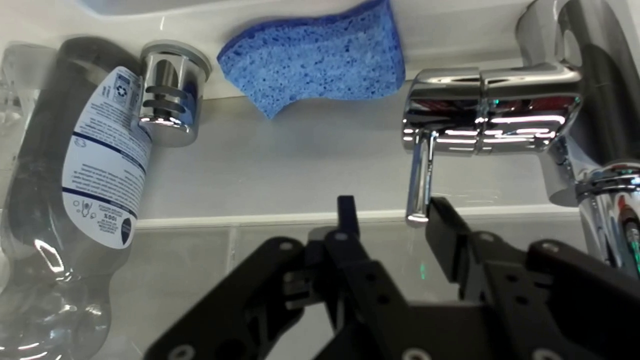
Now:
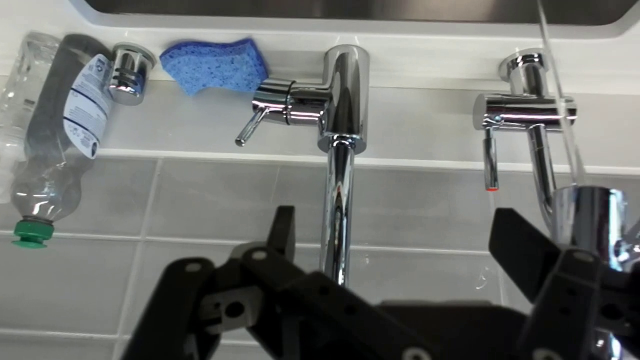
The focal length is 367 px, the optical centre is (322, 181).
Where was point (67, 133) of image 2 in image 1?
[71, 217]
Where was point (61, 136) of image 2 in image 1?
[61, 223]
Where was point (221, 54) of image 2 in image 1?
[327, 36]
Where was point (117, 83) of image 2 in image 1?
[151, 113]
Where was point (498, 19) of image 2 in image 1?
out of view
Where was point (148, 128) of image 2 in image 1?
[210, 179]
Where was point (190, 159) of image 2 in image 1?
[281, 225]
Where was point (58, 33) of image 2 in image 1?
[52, 39]
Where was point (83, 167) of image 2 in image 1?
[109, 268]
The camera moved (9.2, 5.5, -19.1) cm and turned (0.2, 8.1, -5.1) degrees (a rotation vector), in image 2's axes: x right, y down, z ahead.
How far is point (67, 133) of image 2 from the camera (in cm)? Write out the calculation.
In image 1: (71, 217)
Lens distortion: small
Without the rotation = (71, 217) rotated by (-0.2, -8.1, 5.1) degrees = (-17, 195)
Shift in x = -17 - 67 = -84 px
Pixels from centre = -17 - 322 = -339 px
Depth = (focal length × move right - pixels from centre × move ahead) / shift = (367 × 9.2 - (-339) × (-19.1)) / (-84) = (3376.4 - 6474.9) / (-84) = -3098.5 / (-84) = 36.9 cm
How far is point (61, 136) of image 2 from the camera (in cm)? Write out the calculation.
In image 1: (61, 223)
Lens distortion: small
Without the rotation = (61, 223) rotated by (-0.2, -8.1, 5.1) degrees = (-30, 201)
Shift in x = -30 - 61 = -91 px
Pixels from centre = -30 - 322 = -352 px
Depth = (focal length × move right - pixels from centre × move ahead) / shift = (367 × 9.2 - (-352) × (-19.1)) / (-91) = (3376.4 - 6723.2) / (-91) = -3346.8 / (-91) = 36.8 cm
